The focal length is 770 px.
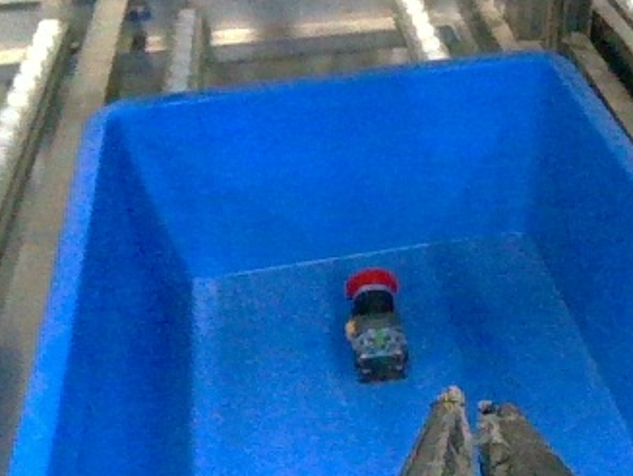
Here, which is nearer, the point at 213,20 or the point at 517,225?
the point at 517,225

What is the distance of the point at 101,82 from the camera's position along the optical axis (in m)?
0.901

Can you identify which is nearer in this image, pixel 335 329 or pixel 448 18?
pixel 335 329

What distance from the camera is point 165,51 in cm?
101.2

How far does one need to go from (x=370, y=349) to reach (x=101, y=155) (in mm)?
222

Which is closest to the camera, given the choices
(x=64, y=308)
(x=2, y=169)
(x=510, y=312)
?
(x=64, y=308)

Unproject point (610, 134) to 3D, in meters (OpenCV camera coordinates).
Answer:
(0.187, -0.066, 0.472)

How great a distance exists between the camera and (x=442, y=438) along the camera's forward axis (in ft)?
0.286

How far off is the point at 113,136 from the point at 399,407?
276mm

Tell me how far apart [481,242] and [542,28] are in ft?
1.440

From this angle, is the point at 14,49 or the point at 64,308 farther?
the point at 14,49

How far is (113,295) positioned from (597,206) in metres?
0.312

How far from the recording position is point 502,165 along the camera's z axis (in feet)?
2.003

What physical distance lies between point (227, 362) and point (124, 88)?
0.489 meters

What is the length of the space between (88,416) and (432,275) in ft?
1.045

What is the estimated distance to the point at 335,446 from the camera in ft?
1.662

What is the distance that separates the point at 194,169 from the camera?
594 mm

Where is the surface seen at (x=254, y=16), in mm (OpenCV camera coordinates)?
(-81, -301, 1071)

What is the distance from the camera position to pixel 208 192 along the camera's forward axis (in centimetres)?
60.7

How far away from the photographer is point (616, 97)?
0.842m

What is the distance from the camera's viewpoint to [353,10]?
3.526 ft

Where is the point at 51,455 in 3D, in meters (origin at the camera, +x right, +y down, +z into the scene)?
(-0.110, 0.091, 0.334)

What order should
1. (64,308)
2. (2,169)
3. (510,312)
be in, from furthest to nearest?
(2,169), (510,312), (64,308)
